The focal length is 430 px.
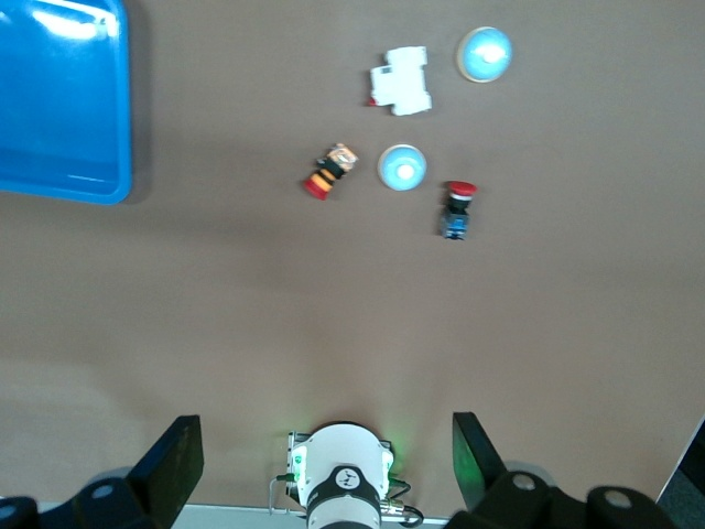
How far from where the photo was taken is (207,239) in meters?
0.634

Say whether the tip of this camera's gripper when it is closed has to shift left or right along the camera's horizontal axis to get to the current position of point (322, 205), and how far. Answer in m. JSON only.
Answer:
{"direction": "left", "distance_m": 0.037}

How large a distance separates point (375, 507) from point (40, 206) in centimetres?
66.9

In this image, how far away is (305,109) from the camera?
568 mm

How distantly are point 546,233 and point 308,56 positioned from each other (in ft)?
1.398

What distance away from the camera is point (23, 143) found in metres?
0.570

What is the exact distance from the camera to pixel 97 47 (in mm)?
529

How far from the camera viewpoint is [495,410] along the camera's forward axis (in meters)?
0.777

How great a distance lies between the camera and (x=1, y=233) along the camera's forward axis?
2.031 feet

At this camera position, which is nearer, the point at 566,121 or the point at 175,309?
the point at 566,121

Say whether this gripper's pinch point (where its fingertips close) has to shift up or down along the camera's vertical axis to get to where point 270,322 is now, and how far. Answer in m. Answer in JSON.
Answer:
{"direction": "down", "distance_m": 0.031}

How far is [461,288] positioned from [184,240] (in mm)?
431

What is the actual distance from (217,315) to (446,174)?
416mm

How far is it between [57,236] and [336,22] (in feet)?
1.640

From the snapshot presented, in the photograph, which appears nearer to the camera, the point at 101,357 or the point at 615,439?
the point at 101,357

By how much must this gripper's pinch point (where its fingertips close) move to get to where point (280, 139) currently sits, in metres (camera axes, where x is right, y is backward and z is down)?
(-0.091, -0.418, -0.233)

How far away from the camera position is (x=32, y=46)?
1.726 ft

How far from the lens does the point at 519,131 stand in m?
0.588

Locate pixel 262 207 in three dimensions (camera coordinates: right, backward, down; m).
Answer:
(-0.134, -0.618, -0.085)

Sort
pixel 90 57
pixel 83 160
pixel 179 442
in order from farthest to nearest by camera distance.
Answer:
1. pixel 83 160
2. pixel 90 57
3. pixel 179 442

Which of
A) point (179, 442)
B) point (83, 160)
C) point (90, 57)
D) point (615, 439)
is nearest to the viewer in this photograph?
point (179, 442)

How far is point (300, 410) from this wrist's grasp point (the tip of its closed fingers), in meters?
0.637

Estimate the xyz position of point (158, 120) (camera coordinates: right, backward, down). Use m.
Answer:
(-0.264, -0.567, -0.195)

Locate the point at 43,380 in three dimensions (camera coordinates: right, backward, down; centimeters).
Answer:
(-53.3, -72.2, 19.6)

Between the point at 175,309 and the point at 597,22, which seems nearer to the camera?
the point at 597,22

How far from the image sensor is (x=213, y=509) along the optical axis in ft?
2.771

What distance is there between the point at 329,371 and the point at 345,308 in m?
0.127
